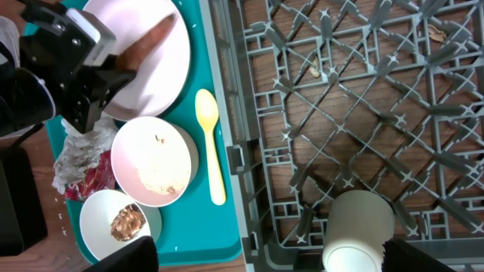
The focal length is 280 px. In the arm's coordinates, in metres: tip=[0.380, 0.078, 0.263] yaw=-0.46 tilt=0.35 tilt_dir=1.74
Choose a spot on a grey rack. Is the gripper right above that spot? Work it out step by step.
Grey rack: at (410, 114)
Going straight down, the gripper lands at: (314, 149)
Error right in the picture ~ 0.109 m
Error up in the picture ~ 0.045 m
Picture right, in the arm's axes = (cos(yaw), sin(yaw)) = (cos(-0.46), sin(-0.46)) = (0.896, -0.444)
Picture up, in the arm's axes = (-sin(yaw), cos(yaw)) = (0.444, 0.896)
Move = error right * picture right + error up * picture up = 0.109 * (0.896, -0.444) + 0.045 * (0.444, 0.896) = (0.118, -0.008) m
New position = tip + move = (0.380, 0.078) + (0.118, -0.008) = (0.498, 0.070) m
Distance to move = sqrt(0.118**2 + (-0.008)**2) = 0.118 m
Lined up (within 0.02 m)? 0.118 >= 0.02, so no
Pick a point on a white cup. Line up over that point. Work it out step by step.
White cup: at (361, 217)
Going straight down, the gripper lands at: (314, 149)
Error right in the picture ~ 0.052 m
Error up in the picture ~ -0.056 m
Picture right, in the arm's axes = (cos(yaw), sin(yaw)) = (cos(-0.46), sin(-0.46)) = (0.896, -0.444)
Picture up, in the arm's axes = (-sin(yaw), cos(yaw)) = (0.444, 0.896)
Move = error right * picture right + error up * picture up = 0.052 * (0.896, -0.444) + (-0.056) * (0.444, 0.896) = (0.022, -0.073) m
New position = tip + move = (0.380, 0.078) + (0.022, -0.073) = (0.402, 0.005) m
Distance to move = sqrt(0.022**2 + (-0.073)**2) = 0.076 m
Lined up before moving (within 0.02 m)? 0.076 >= 0.02, so no
